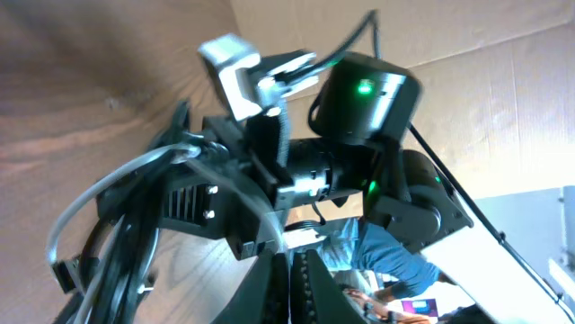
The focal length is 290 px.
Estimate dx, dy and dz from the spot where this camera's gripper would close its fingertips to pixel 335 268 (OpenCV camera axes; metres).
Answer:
(0.290, 0.635, 1.740)

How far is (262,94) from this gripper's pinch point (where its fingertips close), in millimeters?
100

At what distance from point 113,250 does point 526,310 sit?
0.360m

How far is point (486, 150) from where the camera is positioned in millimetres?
787

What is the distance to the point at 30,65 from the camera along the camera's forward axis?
0.966 ft

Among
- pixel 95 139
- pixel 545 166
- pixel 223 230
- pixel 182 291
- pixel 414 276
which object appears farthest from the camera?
pixel 414 276

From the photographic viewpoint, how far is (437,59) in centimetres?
74.1

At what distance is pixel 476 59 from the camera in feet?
2.362

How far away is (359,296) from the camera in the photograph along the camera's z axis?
1913mm

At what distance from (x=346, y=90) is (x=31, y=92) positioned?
310 mm

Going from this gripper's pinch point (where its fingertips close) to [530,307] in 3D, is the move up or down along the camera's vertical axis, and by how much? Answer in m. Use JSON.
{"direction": "down", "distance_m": 0.106}

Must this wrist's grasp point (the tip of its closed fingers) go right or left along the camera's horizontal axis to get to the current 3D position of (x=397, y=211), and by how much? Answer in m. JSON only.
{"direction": "right", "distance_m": 0.083}

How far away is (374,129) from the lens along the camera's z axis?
222 millimetres

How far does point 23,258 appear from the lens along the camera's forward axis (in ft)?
0.844

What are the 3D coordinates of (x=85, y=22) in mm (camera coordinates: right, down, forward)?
(-257, -177, 364)

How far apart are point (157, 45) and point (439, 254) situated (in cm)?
50.3

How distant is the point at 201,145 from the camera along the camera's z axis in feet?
0.626

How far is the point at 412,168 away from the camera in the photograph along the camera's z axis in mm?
250

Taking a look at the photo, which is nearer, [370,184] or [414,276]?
[370,184]

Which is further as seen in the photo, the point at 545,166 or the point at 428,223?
the point at 545,166

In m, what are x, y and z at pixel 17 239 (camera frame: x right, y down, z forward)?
(-0.241, 0.068, 0.256)

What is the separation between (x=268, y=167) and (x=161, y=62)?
1.295 ft

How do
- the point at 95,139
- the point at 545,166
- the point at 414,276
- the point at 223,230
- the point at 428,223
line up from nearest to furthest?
1. the point at 223,230
2. the point at 428,223
3. the point at 95,139
4. the point at 545,166
5. the point at 414,276

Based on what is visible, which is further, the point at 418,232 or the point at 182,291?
the point at 182,291

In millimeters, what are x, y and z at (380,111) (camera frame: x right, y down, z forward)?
(67, -37, 214)

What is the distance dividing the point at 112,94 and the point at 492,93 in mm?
833

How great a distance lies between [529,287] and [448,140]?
594mm
